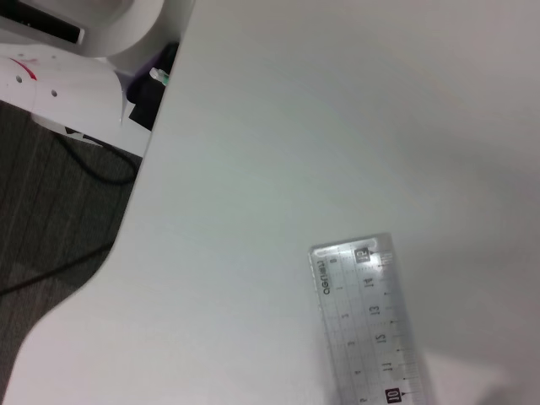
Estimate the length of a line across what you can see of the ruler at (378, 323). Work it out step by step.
Actual span ≈ 3.0 cm
Opposite edges: (326, 335), (407, 317)
Span in the image = √((407 − 326)² + (335 − 317)²) = 83 px
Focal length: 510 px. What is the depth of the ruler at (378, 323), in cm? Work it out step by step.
Distance from the camera = focal length × actual span ÷ span in the image = 510 × 3.0 ÷ 83 = 18.4 cm
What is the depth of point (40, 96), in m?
0.78
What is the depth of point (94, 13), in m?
0.59
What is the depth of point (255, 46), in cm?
18.6
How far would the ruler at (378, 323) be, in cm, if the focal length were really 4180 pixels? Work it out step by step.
Distance from the camera = focal length × actual span ÷ span in the image = 4180 × 3.0 ÷ 83 = 151.1 cm
